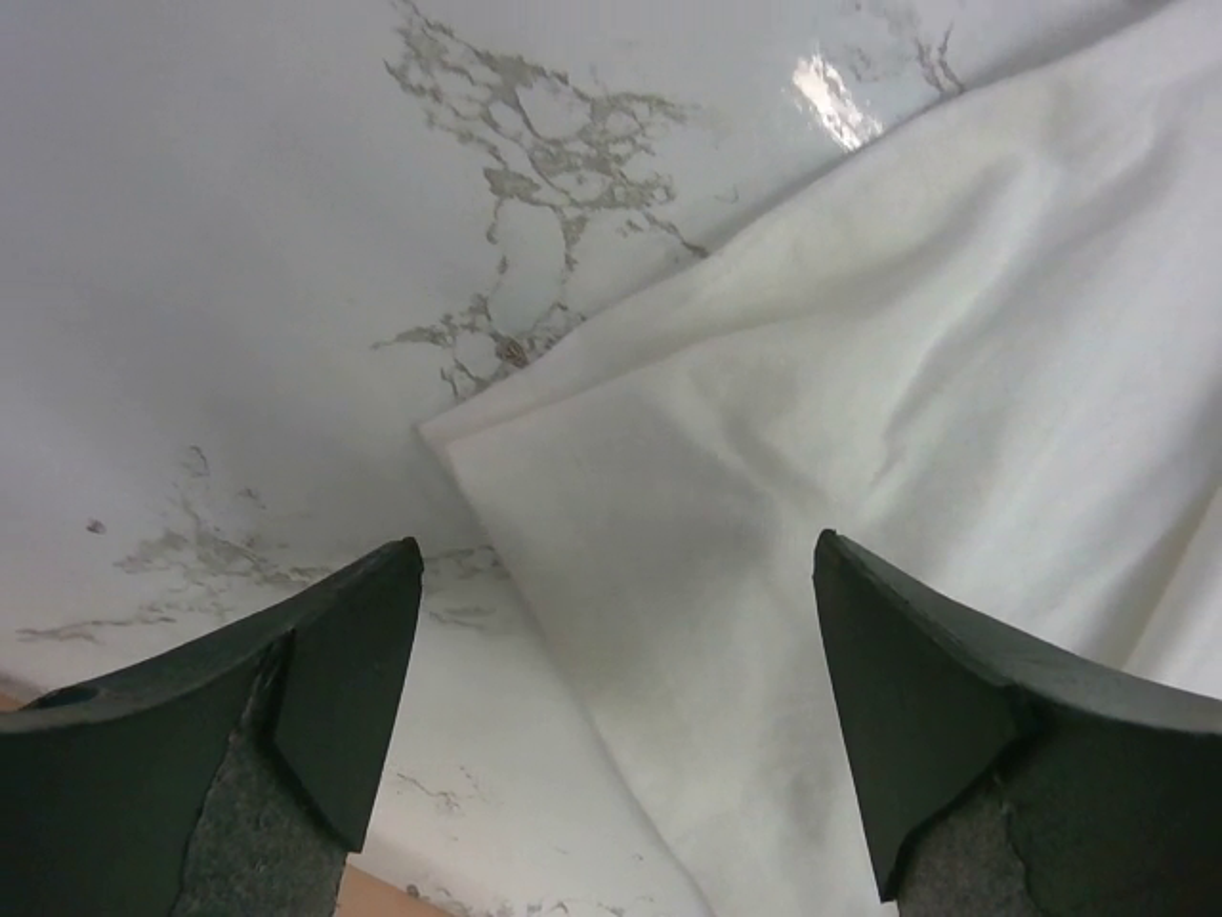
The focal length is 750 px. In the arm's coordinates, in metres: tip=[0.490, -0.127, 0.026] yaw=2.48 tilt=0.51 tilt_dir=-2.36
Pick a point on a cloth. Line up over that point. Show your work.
Cloth: at (948, 362)
Spot straight below the gripper: (610, 529)
Error right in the picture ≈ 0.070 m
Error up in the picture ≈ 0.034 m
Picture right, in the arm's axes = (cos(yaw), sin(yaw)) = (cos(2.48), sin(2.48)) = (-0.789, 0.614)
Picture up, in the arm's axes = (-sin(yaw), cos(yaw)) = (-0.614, -0.789)
Move = error right × picture right + error up × picture up = 0.070 × (-0.789, 0.614) + 0.034 × (-0.614, -0.789) = (-0.076, 0.016) m
Goal = tip + move = (0.490, -0.127) + (-0.076, 0.016) = (0.414, -0.111) m
Distance to move = √((-0.076)² + 0.016²) = 0.078 m
Lined up before moving (within 0.02 m)? 0.078 ≥ 0.02, so no
